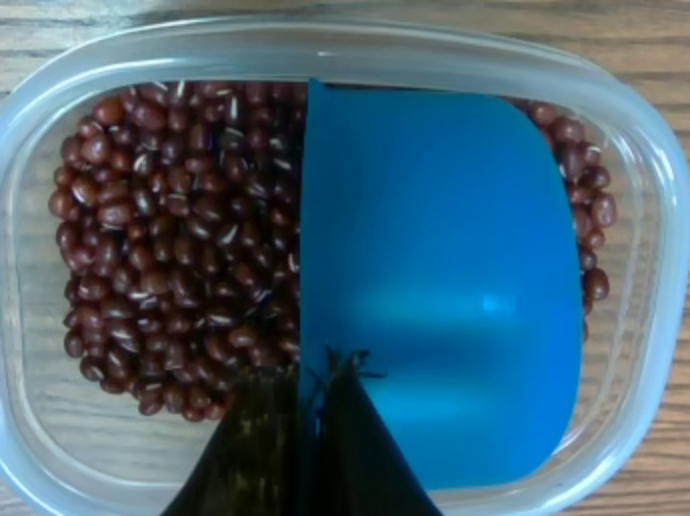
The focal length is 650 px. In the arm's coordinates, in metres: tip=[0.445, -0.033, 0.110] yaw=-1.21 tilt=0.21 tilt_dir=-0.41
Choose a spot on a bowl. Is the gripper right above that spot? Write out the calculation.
Bowl: pixel (87, 427)
Going straight down, the gripper lands at: (280, 234)
Offset right in the picture: about -0.064 m
Offset up in the picture: about -0.089 m
Picture right, in the arm's axes = (cos(yaw), sin(yaw)) = (cos(-1.21), sin(-1.21)) = (0.353, -0.936)
Picture up, in the arm's axes = (-sin(yaw), cos(yaw)) = (0.936, 0.353)
Move = offset right * picture right + offset up * picture up = -0.064 * (0.353, -0.936) + (-0.089) * (0.936, 0.353) = (-0.106, 0.028) m
Goal = tip + move = (0.445, -0.033) + (-0.106, 0.028) = (0.339, -0.005) m
Distance to move = sqrt((-0.106)^2 + 0.028^2) = 0.110 m
Lined up (within 0.02 m)? 0.110 >= 0.02, so no
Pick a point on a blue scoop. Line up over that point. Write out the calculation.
Blue scoop: pixel (441, 287)
Going straight down, the gripper lands at: (280, 234)
Offset right in the picture: about 0.026 m
Offset up in the picture: about 0.004 m
Picture right, in the arm's axes = (cos(yaw), sin(yaw)) = (cos(-1.21), sin(-1.21)) = (0.353, -0.936)
Picture up, in the arm's axes = (-sin(yaw), cos(yaw)) = (0.936, 0.353)
Move = offset right * picture right + offset up * picture up = 0.026 * (0.353, -0.936) + 0.004 * (0.936, 0.353) = (0.013, -0.023) m
Goal = tip + move = (0.445, -0.033) + (0.013, -0.023) = (0.458, -0.056) m
Distance to move = sqrt(0.013^2 + (-0.023)^2) = 0.026 m
Lined up before the move (within 0.02 m)? 0.026 >= 0.02, so no
